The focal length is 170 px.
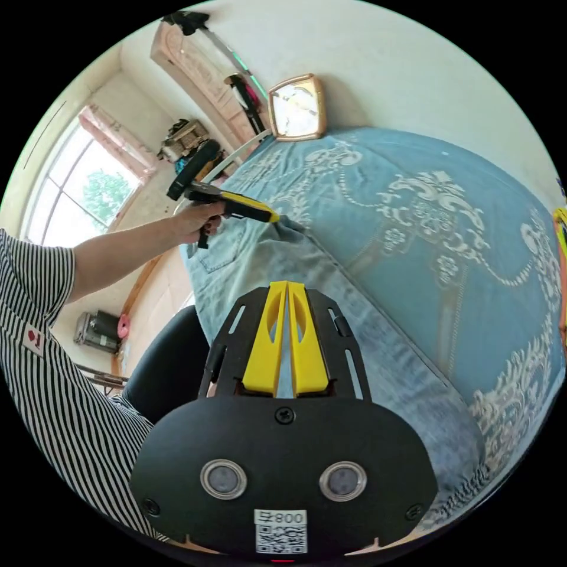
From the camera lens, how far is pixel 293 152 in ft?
2.333

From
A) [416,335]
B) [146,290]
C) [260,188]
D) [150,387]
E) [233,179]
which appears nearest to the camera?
[416,335]

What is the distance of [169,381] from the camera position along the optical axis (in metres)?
0.340

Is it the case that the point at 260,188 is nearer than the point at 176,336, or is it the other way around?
the point at 176,336

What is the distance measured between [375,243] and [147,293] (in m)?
3.660

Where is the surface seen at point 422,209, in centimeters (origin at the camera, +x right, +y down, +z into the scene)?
(33.9, -19.7, 29.8)

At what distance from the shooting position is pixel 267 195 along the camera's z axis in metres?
0.608

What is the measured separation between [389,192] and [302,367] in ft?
1.658

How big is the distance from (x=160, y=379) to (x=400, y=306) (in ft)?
1.901

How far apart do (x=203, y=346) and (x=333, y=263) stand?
1.348 ft

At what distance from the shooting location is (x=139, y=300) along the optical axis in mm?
2689

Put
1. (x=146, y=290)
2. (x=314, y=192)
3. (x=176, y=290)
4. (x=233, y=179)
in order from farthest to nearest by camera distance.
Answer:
(x=146, y=290) > (x=176, y=290) > (x=233, y=179) > (x=314, y=192)

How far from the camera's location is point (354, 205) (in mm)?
395

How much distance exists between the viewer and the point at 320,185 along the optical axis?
493 mm

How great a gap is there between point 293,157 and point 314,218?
0.511 meters

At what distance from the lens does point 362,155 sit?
470mm

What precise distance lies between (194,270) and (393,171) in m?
0.765

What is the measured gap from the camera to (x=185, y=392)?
367mm

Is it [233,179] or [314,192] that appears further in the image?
[233,179]

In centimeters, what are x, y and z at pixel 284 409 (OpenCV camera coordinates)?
(0.0, 4.1, 4.7)

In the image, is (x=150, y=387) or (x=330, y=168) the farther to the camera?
(x=330, y=168)

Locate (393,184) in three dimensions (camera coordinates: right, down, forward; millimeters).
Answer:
(310, -301, 364)

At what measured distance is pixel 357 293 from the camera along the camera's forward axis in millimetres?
286
